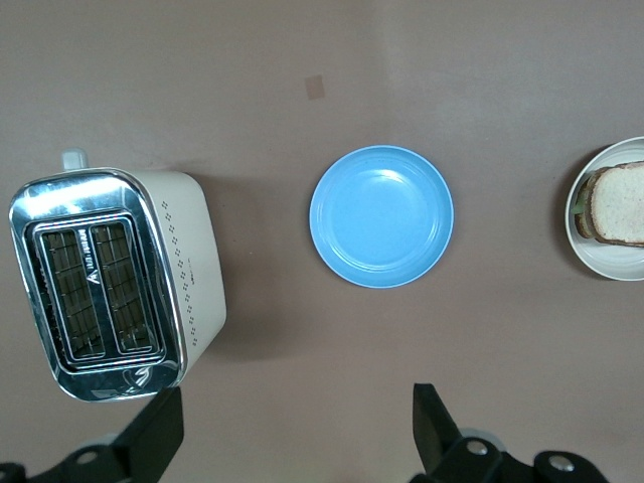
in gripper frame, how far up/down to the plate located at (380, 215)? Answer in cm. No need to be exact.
7 cm up.
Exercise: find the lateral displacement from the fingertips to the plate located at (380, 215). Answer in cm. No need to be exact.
9 cm right.
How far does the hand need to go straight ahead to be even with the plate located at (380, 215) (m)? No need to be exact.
0.40 m.
